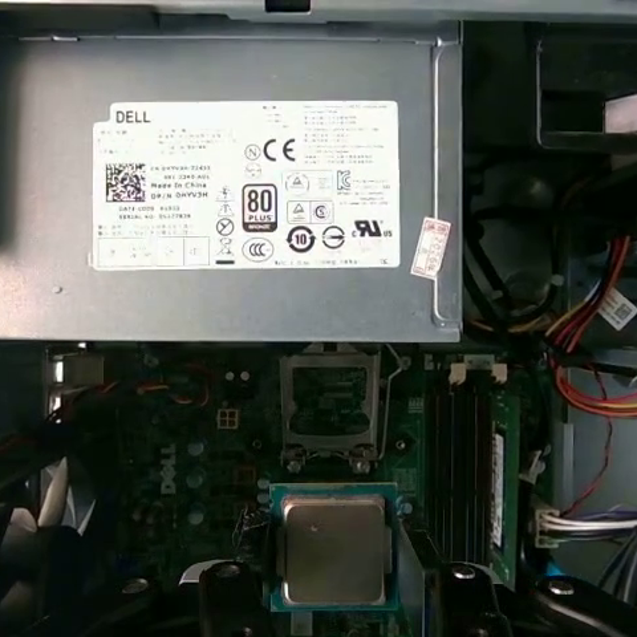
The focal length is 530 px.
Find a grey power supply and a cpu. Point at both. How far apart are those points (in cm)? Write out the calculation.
Grey power supply: pixel (212, 187), depth ≈ 13.2 cm
Cpu: pixel (335, 548), depth ≈ 15.0 cm
Offset in the image plane ≈ 10.4 cm
Depth offset = 15.0 - 13.2 = 1.8 cm
Total distance = sqrt(offset in the image plane^2 + depth offset^2) = sqrt(10.4^2 + 1.8^2) = 10.6 cm
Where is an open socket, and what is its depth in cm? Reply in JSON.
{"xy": [329, 397], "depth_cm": 27.3}
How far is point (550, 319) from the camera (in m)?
0.258
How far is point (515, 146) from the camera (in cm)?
27.6
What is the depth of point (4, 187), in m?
0.131
